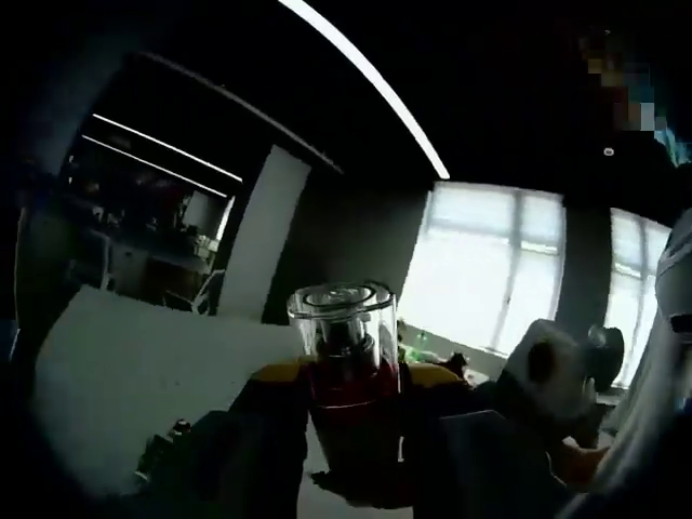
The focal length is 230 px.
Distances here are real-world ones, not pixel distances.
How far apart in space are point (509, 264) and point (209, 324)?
262.7 centimetres

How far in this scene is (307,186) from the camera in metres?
3.436

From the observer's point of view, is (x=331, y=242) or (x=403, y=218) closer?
(x=403, y=218)

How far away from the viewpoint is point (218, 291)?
2.507 metres

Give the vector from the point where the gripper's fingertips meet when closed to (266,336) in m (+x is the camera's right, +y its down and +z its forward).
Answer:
(-0.447, 0.359, 0.991)

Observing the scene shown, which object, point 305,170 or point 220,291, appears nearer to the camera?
point 220,291

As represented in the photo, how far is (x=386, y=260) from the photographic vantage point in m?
2.881

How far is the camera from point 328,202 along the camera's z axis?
11.662ft

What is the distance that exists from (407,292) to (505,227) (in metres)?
1.405

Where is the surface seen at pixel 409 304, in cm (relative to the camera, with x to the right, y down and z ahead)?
(68.9, 52.8, 262.5)

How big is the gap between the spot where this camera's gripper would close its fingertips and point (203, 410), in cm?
56.6

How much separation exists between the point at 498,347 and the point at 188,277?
3558 millimetres

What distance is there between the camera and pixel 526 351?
0.355ft

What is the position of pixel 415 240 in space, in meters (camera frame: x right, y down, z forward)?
(0.789, -0.234, 2.720)

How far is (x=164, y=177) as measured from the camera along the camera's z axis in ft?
11.365

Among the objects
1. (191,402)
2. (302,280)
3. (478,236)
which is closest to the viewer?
(191,402)

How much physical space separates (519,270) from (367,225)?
6.789 ft

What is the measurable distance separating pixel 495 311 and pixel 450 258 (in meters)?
0.804

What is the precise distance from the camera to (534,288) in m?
1.783

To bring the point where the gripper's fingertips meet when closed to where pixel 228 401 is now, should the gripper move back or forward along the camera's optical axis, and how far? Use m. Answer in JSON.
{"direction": "forward", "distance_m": 0.361}

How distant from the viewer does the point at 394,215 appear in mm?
2965

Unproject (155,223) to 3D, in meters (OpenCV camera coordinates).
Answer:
(-3.345, -0.622, 2.817)

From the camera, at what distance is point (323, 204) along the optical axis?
11.559 feet

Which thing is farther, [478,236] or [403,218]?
[403,218]

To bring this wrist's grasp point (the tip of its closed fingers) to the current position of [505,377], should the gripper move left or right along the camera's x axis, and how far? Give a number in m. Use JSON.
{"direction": "right", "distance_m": 0.113}

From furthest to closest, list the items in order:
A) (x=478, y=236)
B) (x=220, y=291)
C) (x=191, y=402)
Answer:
1. (x=220, y=291)
2. (x=478, y=236)
3. (x=191, y=402)

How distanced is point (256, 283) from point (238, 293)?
29.5 centimetres
